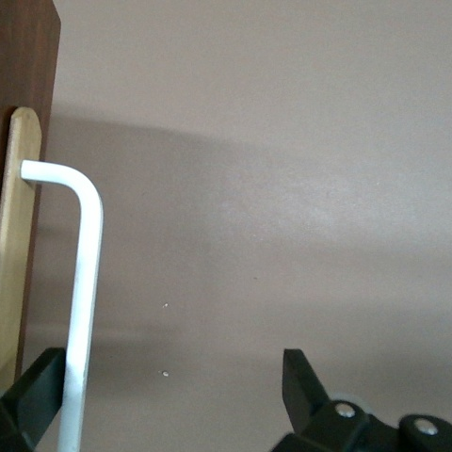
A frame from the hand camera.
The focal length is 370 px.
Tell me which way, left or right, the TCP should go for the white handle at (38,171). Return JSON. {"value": "left"}
